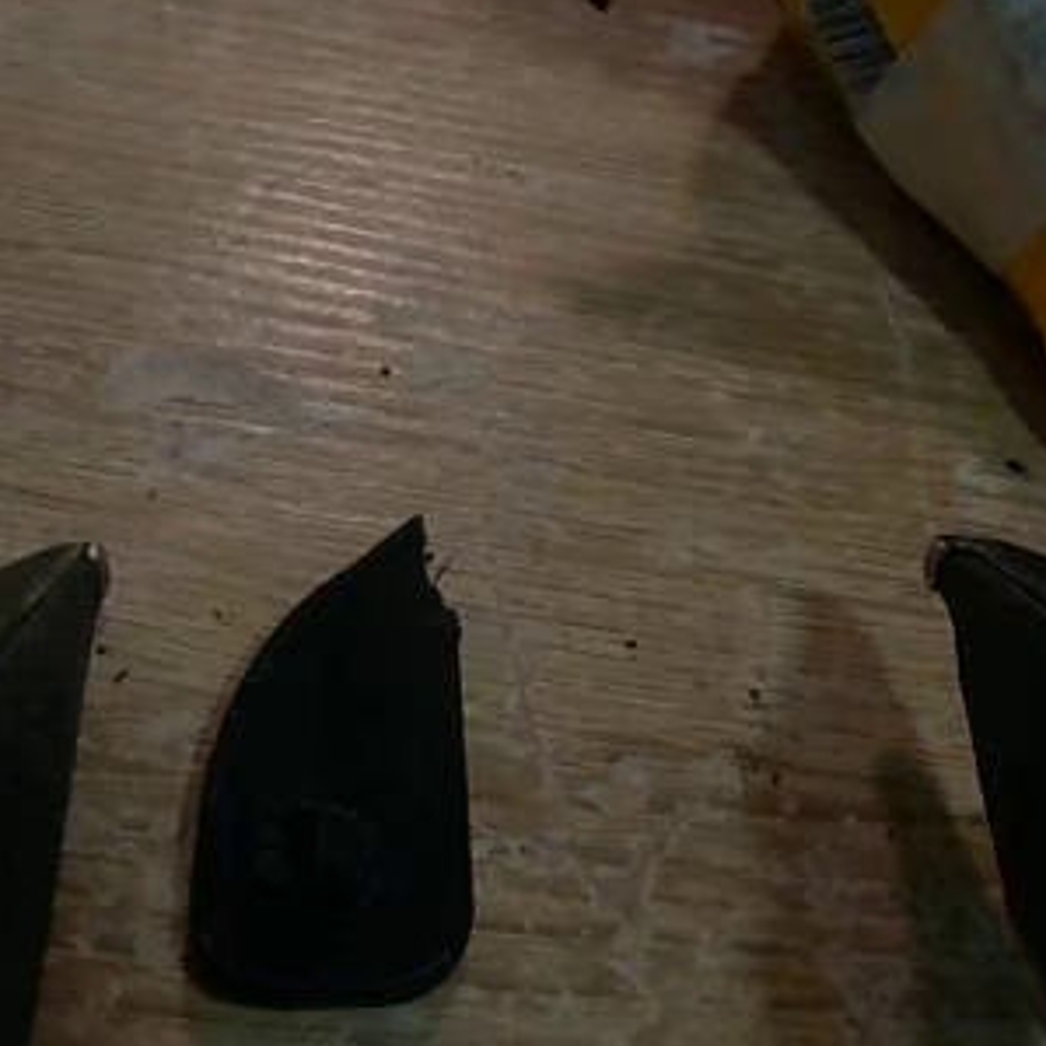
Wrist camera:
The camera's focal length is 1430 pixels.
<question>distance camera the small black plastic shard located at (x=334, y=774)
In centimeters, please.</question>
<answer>approximately 10.8 centimeters</answer>
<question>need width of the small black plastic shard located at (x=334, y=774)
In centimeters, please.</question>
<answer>approximately 1.9 centimeters</answer>
